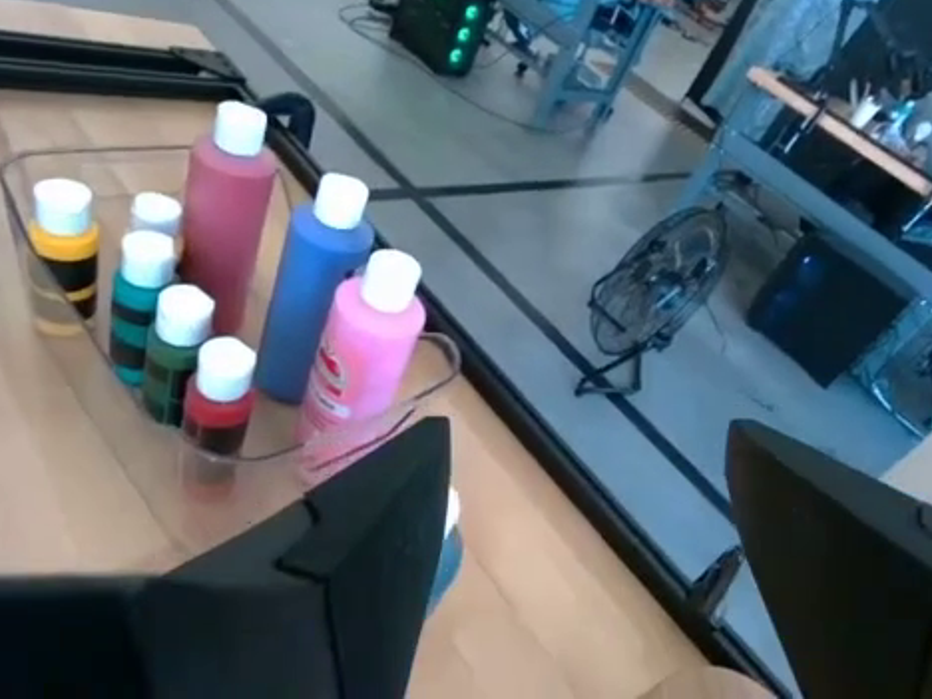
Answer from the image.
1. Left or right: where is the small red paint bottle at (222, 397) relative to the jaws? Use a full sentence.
To bring the tool in line with the small red paint bottle at (222, 397), nudge it left.
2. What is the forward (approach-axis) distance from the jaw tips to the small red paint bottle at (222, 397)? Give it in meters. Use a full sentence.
To be level with the small red paint bottle at (222, 397), the gripper must still advance 0.203 meters.
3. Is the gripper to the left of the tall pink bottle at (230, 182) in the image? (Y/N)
N
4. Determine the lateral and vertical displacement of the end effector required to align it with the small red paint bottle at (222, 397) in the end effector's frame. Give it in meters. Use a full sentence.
To line the gripper up with the small red paint bottle at (222, 397) in its own frame, it should move 0.171 meters to the left and 0.090 meters down.
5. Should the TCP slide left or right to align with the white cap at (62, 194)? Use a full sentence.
With respect to the fingers, the white cap at (62, 194) is located on the left.
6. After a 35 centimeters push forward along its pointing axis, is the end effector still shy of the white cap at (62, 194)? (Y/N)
N
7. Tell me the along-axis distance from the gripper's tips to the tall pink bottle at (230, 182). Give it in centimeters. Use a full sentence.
In the pointing direction, the distance still to close between the jaws and the tall pink bottle at (230, 182) is 30.0 centimeters.
